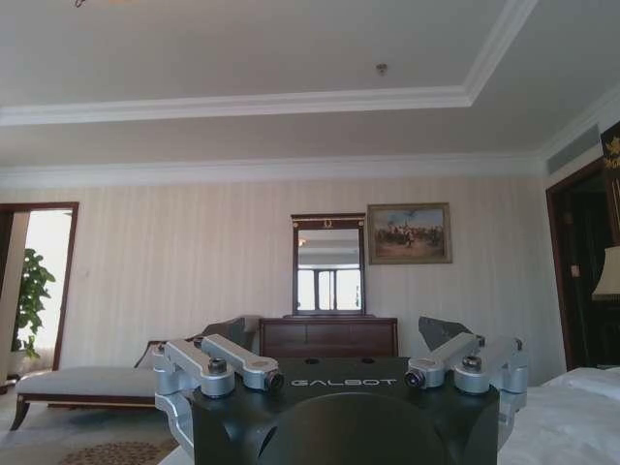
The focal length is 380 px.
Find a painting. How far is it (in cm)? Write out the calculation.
Location: (408, 232)
Opposite edges: (368, 235), (450, 232)
Apparent span = √((450 - 368)² + (235 - 232)²) = 82 px
Real span ≈ 80.6 cm
Distance from the camera = focal length · real span / apparent span = 380 · 80.6 / 82 = 373.5 cm
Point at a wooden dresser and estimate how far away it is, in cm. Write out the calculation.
Location: (294, 336)
Opposite edges: (259, 337), (396, 336)
Apparent span = √((396 - 259)² + (337 - 336)²) = 137 px
Real span ≈ 115.3 cm
Distance from the camera = focal length · real span / apparent span = 380 · 115.3 / 137 = 319.8 cm
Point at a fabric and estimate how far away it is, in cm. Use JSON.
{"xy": [84, 380], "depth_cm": 305.5}
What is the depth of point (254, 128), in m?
3.35
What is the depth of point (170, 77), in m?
2.80
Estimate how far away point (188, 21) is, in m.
2.27
